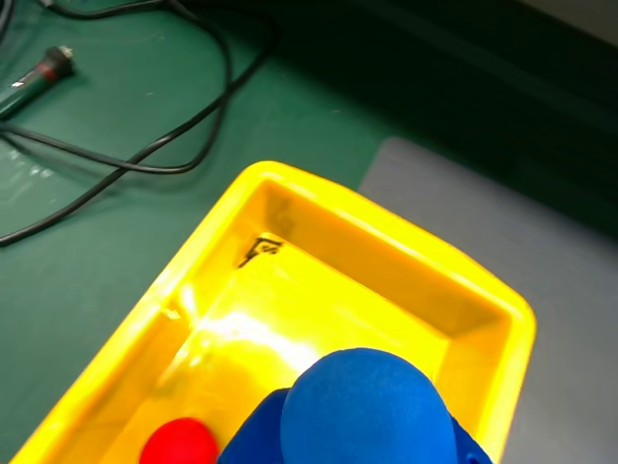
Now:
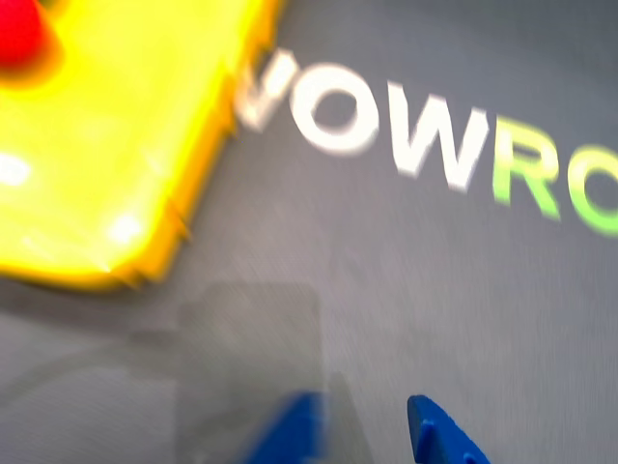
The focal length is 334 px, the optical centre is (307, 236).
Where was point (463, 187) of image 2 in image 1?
out of view
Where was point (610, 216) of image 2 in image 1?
out of view
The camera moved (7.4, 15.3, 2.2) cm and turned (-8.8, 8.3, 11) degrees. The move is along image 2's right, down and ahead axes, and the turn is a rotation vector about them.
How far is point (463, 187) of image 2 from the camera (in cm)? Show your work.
Same point in image 1: out of view, so can't triangulate
Depth ≈ 14.6 cm
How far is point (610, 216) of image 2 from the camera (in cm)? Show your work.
Same point in image 1: out of view, so can't triangulate
Depth ≈ 15.1 cm
